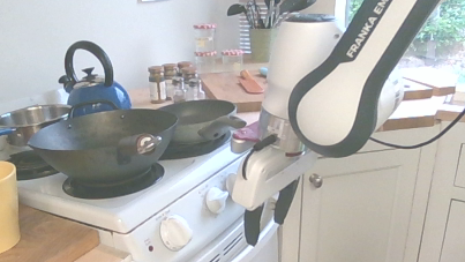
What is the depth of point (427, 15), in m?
0.434
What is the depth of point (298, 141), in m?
0.633
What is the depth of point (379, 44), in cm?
45.1
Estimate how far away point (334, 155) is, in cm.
52.1
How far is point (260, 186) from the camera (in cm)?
63.1
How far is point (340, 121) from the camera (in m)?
0.484
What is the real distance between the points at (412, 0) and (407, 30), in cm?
2.7
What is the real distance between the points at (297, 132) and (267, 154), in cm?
10.9
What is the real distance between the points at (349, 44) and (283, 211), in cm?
37.2
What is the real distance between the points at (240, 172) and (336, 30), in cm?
21.9
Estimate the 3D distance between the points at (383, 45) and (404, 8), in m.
0.037
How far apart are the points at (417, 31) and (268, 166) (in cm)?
25.5
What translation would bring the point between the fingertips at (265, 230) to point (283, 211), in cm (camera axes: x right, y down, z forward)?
3.1, -3.0, 1.4
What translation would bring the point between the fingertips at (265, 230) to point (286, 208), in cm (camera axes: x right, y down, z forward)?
3.6, -3.6, 0.7
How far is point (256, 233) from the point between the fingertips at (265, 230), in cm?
5.9
